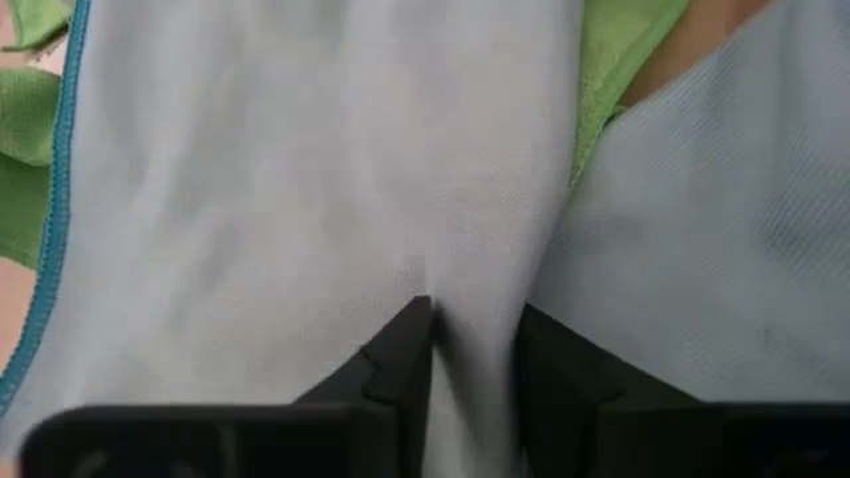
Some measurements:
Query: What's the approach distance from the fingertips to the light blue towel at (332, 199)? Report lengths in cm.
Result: Roughly 3.0 cm.
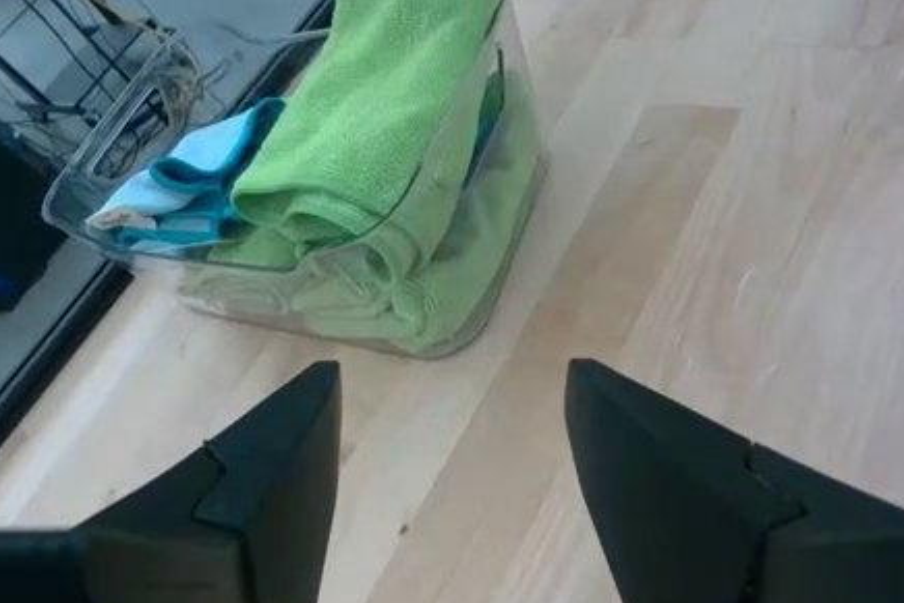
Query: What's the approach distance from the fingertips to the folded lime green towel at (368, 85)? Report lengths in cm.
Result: Roughly 23.0 cm.
